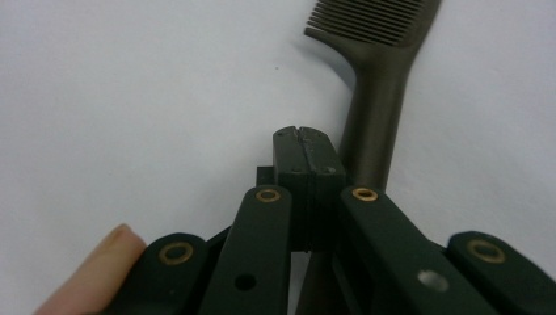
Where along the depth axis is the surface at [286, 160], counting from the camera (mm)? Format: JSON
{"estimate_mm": 85}
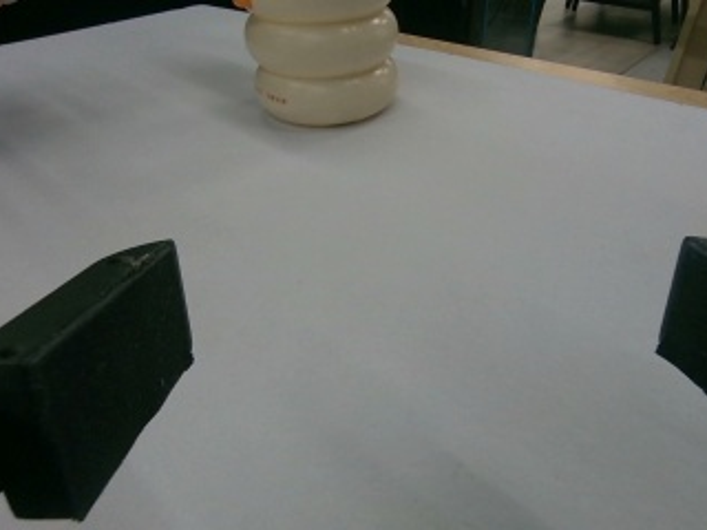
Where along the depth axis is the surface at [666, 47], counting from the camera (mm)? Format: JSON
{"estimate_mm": 2681}
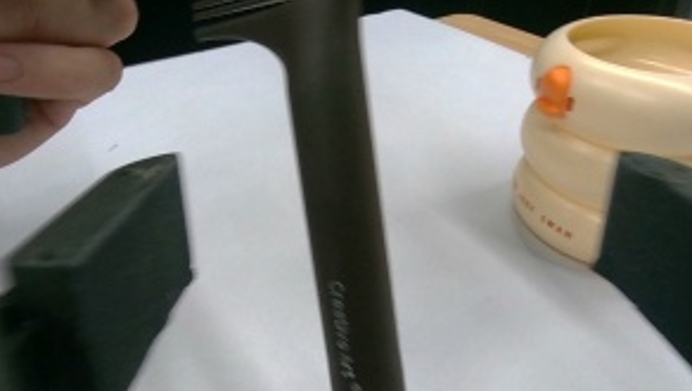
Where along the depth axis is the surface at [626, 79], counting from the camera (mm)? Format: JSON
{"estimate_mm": 198}
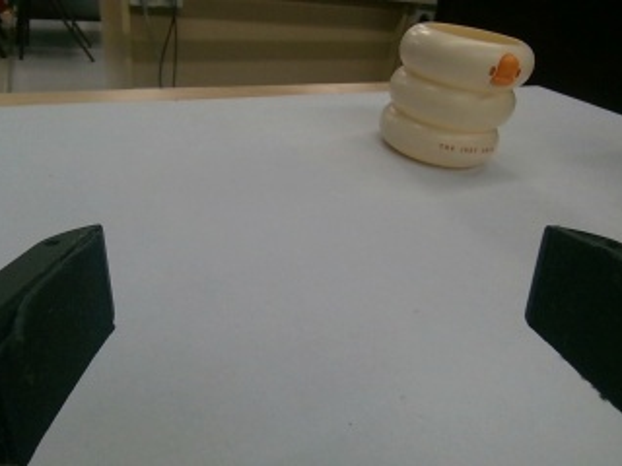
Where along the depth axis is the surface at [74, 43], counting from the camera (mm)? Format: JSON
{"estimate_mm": 3041}
